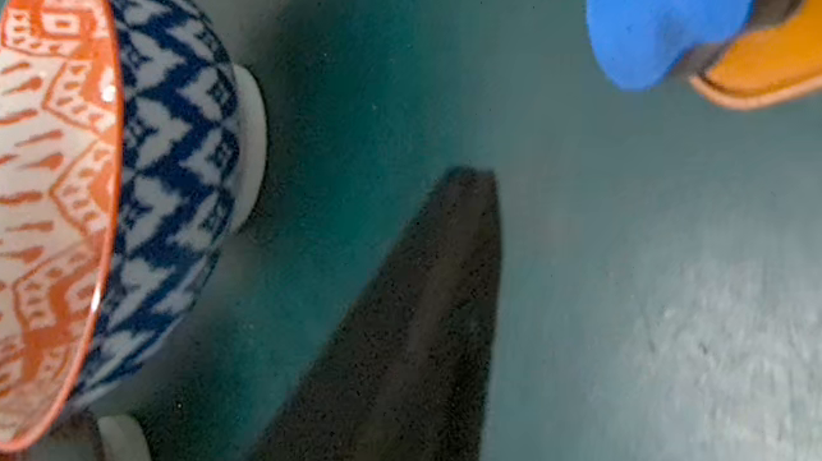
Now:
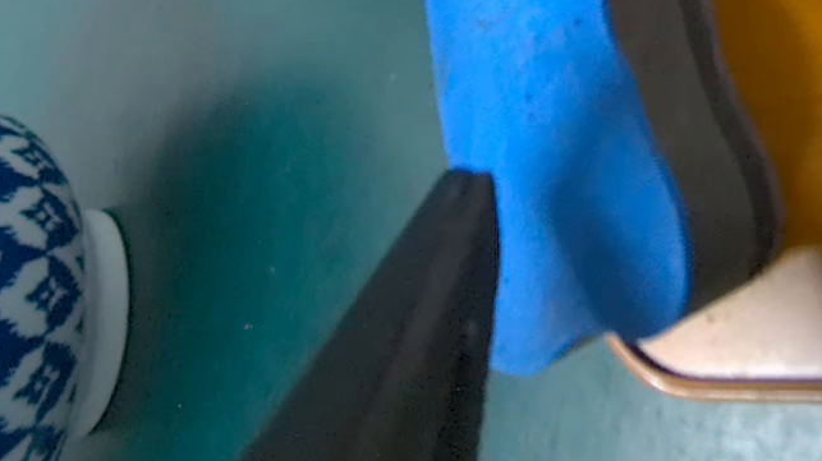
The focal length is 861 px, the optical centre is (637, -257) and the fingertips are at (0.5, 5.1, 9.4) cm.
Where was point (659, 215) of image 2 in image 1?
out of view
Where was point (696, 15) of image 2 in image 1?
out of view
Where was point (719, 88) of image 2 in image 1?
out of view
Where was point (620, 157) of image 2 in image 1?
out of view
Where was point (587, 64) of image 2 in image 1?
out of view
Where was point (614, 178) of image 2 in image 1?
out of view
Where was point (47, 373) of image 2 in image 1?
[218, 211]
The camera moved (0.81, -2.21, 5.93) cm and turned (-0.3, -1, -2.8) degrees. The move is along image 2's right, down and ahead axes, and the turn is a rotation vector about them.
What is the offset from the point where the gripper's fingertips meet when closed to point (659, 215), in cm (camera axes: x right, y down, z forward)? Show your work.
Same point in image 1: out of view, so can't triangulate
Estimated depth ≈ 9.9 cm
Right of the camera ≈ 0.2 cm
Down from the camera ≈ 5.0 cm
Offset = (right, down, depth) - fingertips = (0.2, 5.0, 9.9) - (0.5, 5.1, 9.4) = (-0.3, -0.1, 0.5) cm
Between the fingers? yes
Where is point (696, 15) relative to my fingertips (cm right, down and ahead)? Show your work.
Same point in image 1: out of view, so can't triangulate
Estimated depth ≈ 11.9 cm
Right of the camera ≈ 0.8 cm
Down from the camera ≈ 3.5 cm
Offset = (right, down, depth) - fingertips = (0.8, 3.5, 11.9) - (0.5, 5.1, 9.4) = (0.3, -1.6, 2.5) cm
Between the fingers? no
